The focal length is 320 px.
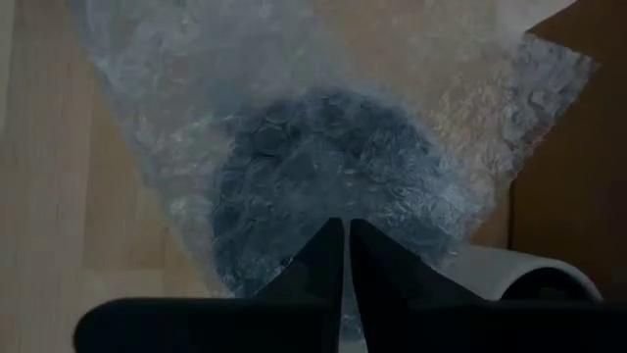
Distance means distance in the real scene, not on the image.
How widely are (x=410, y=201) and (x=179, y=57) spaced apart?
166 millimetres

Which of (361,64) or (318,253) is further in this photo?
(361,64)

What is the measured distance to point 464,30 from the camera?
0.254m

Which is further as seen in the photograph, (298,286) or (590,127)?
(590,127)

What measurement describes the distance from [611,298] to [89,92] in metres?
0.309

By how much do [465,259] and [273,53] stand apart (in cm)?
17.8

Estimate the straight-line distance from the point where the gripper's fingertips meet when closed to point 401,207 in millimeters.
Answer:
23

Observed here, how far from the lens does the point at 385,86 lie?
0.767 ft

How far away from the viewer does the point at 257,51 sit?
0.695 ft

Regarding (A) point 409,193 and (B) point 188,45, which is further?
(B) point 188,45

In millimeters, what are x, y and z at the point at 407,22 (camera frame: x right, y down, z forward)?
(71, -119, 243)

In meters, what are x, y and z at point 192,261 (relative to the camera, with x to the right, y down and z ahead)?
(-0.075, 0.051, 0.194)

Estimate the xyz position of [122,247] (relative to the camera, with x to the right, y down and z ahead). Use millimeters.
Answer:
(-113, 41, 187)

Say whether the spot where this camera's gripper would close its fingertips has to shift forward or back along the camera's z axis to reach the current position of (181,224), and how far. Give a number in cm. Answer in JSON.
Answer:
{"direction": "forward", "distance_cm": 8.6}

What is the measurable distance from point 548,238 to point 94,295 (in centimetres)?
27.6

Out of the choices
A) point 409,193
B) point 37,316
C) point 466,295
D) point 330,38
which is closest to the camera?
point 466,295

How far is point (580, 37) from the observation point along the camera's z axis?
0.637 ft

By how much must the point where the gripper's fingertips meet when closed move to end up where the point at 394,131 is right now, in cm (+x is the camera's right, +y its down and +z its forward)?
(2.0, -3.6, 1.4)

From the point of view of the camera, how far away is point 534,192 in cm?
21.3

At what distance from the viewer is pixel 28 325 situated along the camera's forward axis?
0.173 m

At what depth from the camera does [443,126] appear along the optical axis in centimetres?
24.1

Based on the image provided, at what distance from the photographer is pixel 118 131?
0.192 m

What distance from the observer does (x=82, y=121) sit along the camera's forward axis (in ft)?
0.617

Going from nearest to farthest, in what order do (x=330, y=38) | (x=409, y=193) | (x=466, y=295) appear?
(x=466, y=295)
(x=409, y=193)
(x=330, y=38)

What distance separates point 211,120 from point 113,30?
0.263ft

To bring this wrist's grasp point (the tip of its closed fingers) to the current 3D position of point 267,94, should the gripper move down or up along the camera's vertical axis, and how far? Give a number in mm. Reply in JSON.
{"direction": "up", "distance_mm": 73}

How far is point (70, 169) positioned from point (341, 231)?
17.8 cm
